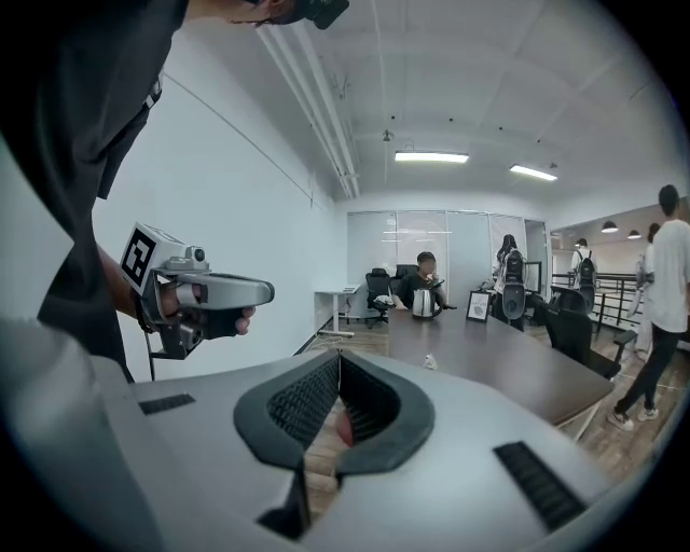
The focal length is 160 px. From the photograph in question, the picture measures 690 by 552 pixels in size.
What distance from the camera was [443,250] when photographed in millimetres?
3165

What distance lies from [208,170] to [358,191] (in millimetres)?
3018

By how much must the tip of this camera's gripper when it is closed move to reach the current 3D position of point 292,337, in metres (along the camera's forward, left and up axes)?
(1.754, 0.594, -0.751)

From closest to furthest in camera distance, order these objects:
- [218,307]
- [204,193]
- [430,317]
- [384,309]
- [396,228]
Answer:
[218,307] < [204,193] < [430,317] < [384,309] < [396,228]

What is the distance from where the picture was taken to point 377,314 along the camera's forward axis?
11.328ft

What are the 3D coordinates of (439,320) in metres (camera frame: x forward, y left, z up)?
(1.006, -0.673, -0.337)

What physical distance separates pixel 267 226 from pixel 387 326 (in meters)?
2.778

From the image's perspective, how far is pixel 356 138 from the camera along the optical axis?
2.512 m

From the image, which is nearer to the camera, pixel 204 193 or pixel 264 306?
pixel 204 193

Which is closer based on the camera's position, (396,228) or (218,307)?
(218,307)

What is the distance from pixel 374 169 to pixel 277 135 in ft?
8.722

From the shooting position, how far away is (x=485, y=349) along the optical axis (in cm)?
55.3

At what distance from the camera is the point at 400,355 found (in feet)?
2.017

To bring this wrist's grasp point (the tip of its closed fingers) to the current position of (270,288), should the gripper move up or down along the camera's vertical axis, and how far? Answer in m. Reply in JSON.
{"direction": "up", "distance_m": 0.034}

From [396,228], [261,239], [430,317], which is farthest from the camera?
[396,228]

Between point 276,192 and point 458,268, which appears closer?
point 276,192

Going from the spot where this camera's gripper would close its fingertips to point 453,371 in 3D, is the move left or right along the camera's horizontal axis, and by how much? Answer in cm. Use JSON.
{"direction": "right", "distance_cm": 40.1}

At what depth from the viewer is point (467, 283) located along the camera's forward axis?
3032 mm

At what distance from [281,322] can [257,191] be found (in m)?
1.330

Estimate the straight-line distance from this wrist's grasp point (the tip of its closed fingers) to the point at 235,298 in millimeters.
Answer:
121

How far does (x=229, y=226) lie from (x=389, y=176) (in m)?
3.582

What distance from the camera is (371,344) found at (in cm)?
233.8

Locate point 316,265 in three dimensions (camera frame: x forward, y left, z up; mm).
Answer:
(2580, 411, 102)

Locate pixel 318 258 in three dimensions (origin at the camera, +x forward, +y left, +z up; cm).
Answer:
(266.0, 38.8, 23.0)

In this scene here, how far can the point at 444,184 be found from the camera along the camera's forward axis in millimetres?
3096

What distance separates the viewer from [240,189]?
1.078m

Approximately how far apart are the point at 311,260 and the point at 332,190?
1.961m
